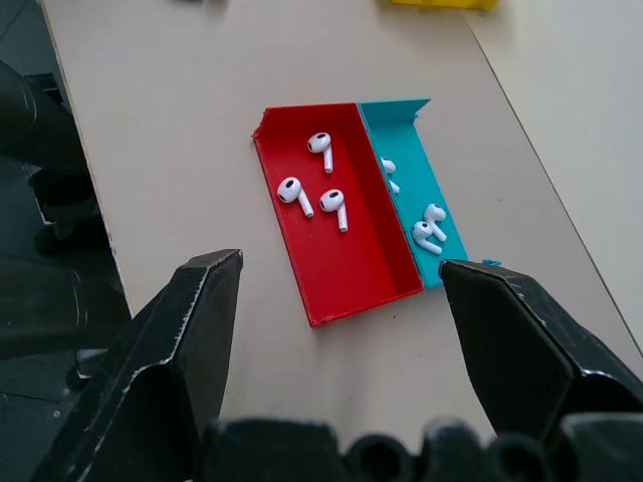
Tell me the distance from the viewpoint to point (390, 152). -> The camera is 33.2 centimetres from point (390, 152).
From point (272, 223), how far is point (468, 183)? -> 18.8 centimetres or so.
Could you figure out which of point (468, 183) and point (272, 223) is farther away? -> Probably point (468, 183).
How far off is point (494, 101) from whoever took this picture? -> Close to 41.2 centimetres.
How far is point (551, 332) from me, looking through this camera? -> Around 6.4 centimetres.
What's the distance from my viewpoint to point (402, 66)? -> Point (402, 66) sits about 37.8 centimetres away.
